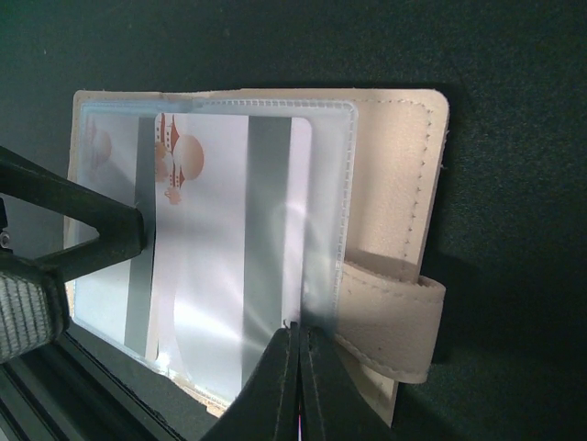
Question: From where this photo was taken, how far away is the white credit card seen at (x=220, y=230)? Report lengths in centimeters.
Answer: Depth: 10.4 centimeters.

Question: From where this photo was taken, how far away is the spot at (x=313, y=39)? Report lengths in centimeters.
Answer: Depth: 9.8 centimeters.

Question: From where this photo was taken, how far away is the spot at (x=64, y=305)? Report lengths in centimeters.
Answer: Depth: 7.6 centimeters.

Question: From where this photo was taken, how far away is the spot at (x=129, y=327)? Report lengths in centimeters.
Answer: Depth: 13.3 centimeters.

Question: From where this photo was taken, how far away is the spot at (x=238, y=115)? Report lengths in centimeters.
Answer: Depth: 10.0 centimeters.

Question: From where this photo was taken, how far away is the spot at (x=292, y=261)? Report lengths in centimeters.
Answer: Depth: 9.1 centimeters.

